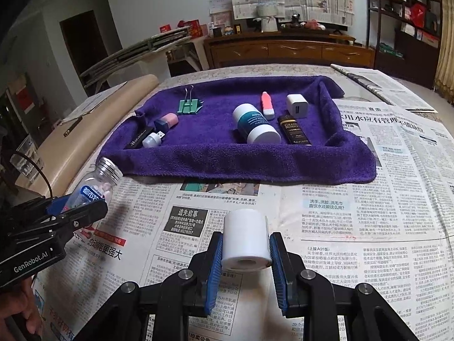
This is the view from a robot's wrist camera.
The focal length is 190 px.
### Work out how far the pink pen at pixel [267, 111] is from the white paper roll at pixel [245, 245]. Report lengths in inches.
The distance separating the pink pen at pixel [267, 111] and the white paper roll at pixel [245, 245] is roughly 8.4in.

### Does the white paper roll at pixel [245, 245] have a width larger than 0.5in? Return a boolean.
true

